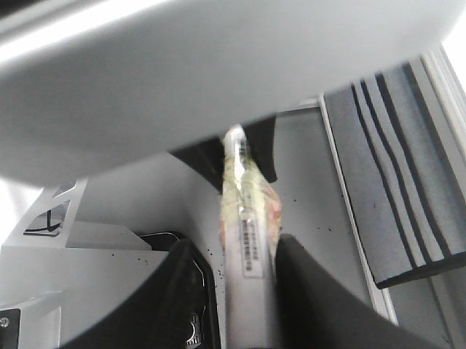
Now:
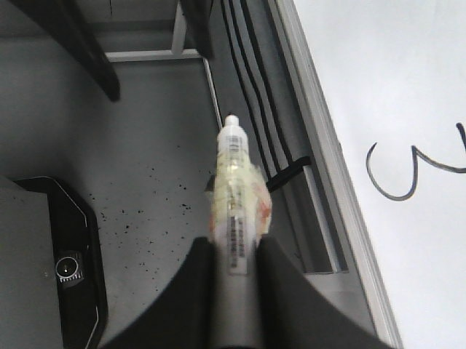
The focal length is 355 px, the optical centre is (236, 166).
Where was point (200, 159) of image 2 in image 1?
[319, 215]
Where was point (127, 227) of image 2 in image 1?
hidden
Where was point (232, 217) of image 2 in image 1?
moved
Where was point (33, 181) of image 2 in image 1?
[158, 238]
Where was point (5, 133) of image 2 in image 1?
[138, 189]
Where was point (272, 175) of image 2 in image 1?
[419, 264]
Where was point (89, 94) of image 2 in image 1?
hidden
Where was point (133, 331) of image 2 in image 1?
on the gripper
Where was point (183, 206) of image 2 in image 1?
hidden
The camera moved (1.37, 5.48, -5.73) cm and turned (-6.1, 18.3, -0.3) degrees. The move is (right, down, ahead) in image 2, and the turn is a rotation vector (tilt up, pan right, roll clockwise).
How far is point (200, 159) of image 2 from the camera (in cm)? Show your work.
Match in image 1: (319, 215)
Lens distortion: small
With the camera's turn undone = (319, 215) rotated by (6.1, -18.3, 0.3) degrees = (204, 176)
Shift in y = 176 - 159 = 17 px
Pixels from centre = 176 - 166 = 10 px
Depth = (focal length * move down - pixels from centre * move ahead) / shift = (355 * 5.48 - 10 * (-5.73)) / 17 = (1945.4 - (-57.3)) / 17 = 2002.7 / 17 = 117.8 cm
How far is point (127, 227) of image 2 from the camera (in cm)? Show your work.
Match in image 1: hidden, so can't triangulate
Estimated depth ≈ 105.9 cm
